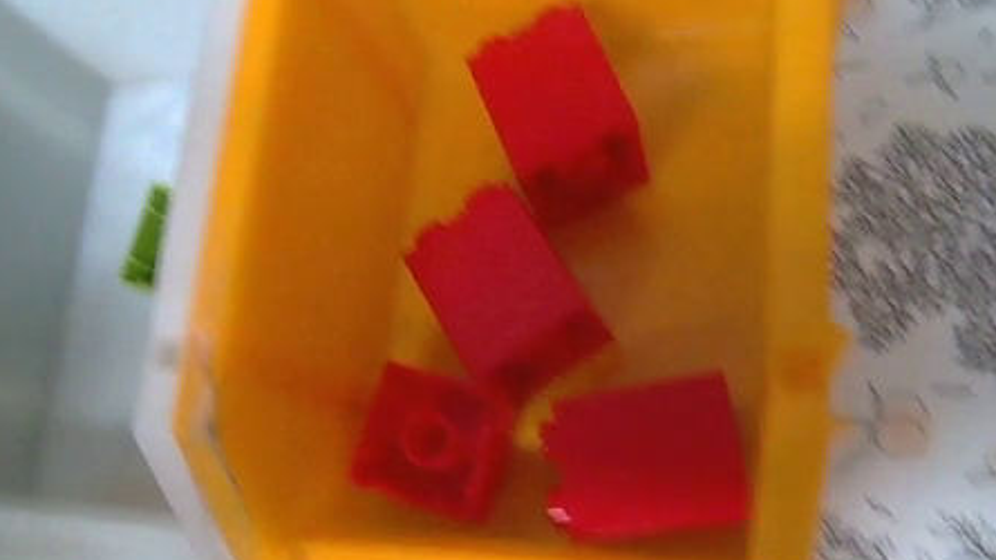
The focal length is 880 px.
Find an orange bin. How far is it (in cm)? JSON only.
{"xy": [780, 305], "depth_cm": 14.3}
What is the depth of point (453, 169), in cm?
25.2
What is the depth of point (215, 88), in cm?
18.9
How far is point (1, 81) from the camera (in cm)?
26.1
